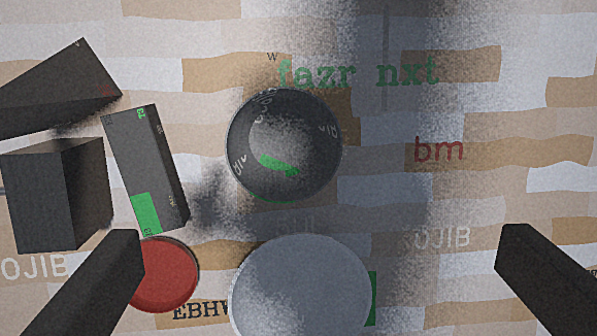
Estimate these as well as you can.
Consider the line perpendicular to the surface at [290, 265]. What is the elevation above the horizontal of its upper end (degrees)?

90°

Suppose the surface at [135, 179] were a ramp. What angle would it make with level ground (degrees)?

0°

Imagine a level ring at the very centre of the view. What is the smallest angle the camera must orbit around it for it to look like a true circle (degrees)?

15°

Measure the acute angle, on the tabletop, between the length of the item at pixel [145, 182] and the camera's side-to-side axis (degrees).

77°

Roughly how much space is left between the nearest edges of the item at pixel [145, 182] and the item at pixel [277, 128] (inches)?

1.8 inches

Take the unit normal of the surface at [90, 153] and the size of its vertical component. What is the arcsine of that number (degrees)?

0°

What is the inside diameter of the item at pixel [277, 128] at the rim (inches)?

3.1 inches

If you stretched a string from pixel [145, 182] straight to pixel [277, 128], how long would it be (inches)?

4.0 inches

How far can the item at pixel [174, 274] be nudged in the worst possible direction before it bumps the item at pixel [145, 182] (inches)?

0.3 inches

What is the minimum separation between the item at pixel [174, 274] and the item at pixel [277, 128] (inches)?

3.1 inches

